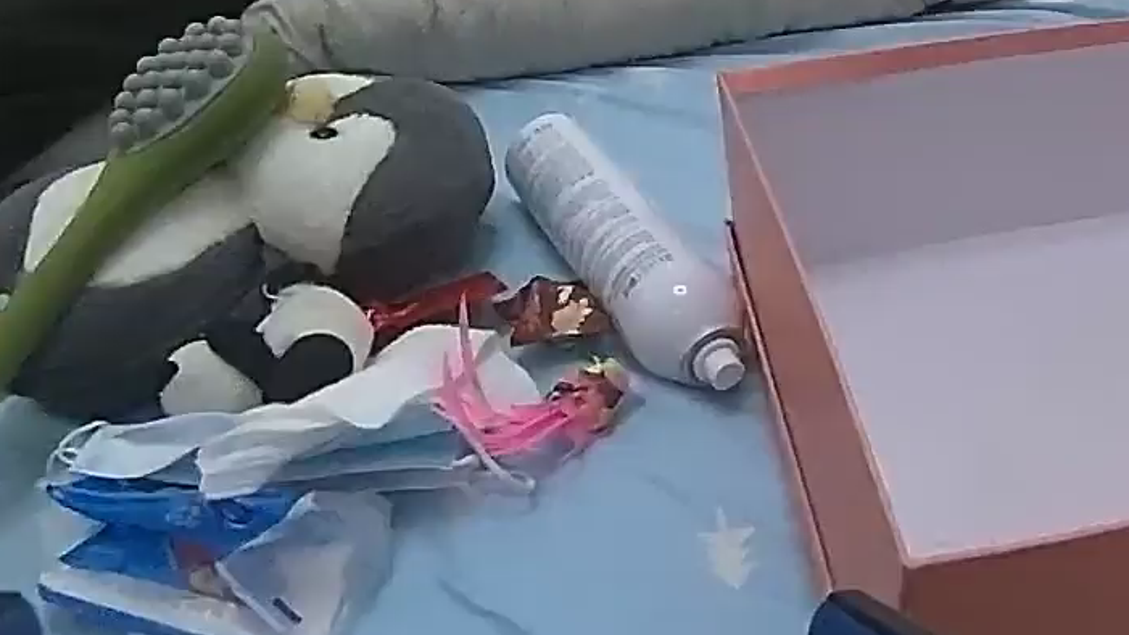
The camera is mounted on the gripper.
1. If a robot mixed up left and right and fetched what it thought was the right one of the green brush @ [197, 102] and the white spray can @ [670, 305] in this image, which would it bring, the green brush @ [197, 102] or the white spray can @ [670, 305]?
the green brush
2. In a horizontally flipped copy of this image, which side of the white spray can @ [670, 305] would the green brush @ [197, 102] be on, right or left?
right
